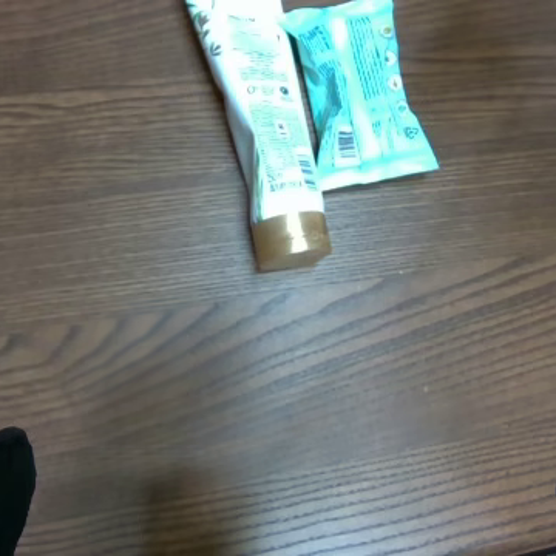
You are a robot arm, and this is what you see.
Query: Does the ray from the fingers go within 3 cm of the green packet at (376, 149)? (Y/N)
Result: N
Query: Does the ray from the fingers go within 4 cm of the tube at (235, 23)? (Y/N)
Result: N
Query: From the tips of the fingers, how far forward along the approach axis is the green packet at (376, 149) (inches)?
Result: 10.8 in
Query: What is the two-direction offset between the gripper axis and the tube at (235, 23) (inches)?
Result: left by 1.4 in, up by 3.1 in
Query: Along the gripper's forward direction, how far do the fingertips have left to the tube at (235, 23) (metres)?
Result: 0.302 m
